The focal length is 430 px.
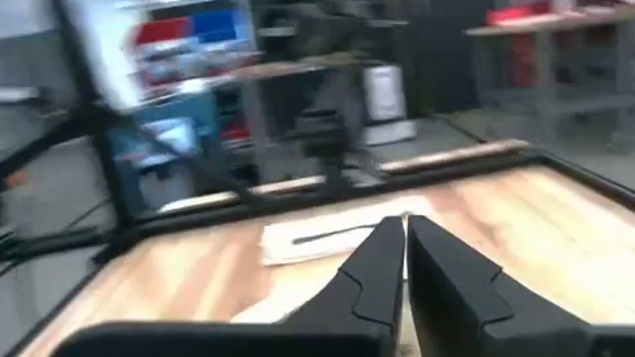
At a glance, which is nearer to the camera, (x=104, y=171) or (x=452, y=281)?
(x=452, y=281)

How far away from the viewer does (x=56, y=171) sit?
15.122ft

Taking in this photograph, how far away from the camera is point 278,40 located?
0.53 m

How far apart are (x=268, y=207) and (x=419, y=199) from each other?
0.840 feet

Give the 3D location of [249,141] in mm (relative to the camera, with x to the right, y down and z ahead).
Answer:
(-452, -256, 2991)

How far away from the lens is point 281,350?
3.5cm

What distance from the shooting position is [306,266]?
21.75 inches

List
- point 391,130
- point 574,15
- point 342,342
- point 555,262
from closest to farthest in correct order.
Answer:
point 342,342 < point 555,262 < point 574,15 < point 391,130

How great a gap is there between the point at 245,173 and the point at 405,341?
110.88 inches

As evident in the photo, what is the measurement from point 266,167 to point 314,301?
296.6 centimetres

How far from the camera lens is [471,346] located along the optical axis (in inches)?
2.39

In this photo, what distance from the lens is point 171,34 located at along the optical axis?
305.1cm

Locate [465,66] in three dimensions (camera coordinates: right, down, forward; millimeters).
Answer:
(1521, -1147, 4251)

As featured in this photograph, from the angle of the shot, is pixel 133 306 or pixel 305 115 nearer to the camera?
pixel 133 306

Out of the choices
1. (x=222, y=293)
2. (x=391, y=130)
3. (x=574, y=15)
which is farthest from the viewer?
(x=391, y=130)

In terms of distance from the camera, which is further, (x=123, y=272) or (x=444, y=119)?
(x=444, y=119)

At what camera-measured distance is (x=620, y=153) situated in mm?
2837

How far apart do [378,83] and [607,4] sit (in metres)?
1.88

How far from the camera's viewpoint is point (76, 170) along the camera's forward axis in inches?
182.52

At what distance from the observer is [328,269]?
533 millimetres

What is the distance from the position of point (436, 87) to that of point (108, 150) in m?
4.04

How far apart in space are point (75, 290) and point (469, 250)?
0.67 meters

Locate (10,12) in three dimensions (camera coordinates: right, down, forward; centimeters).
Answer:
(-292.0, -159.0, 434.9)
